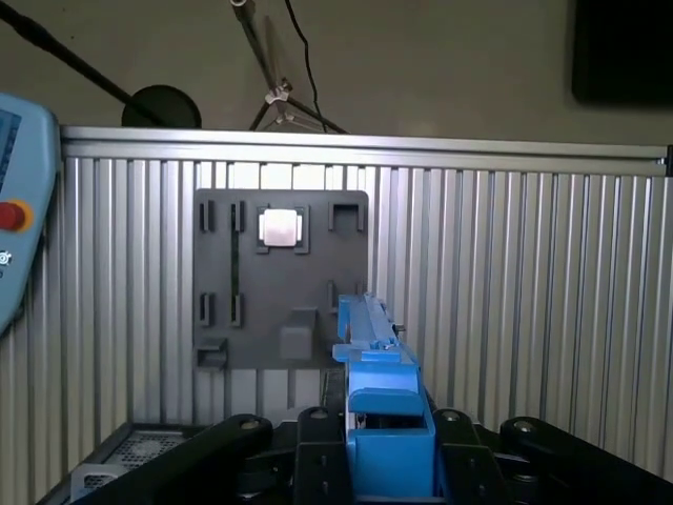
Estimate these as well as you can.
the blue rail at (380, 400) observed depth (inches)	4.4
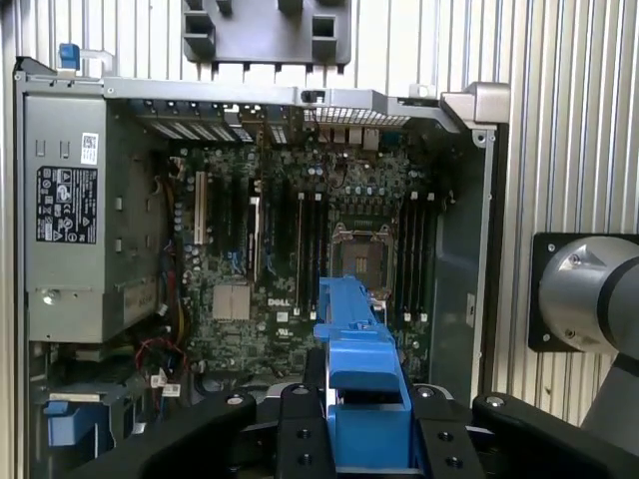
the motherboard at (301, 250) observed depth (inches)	19.3
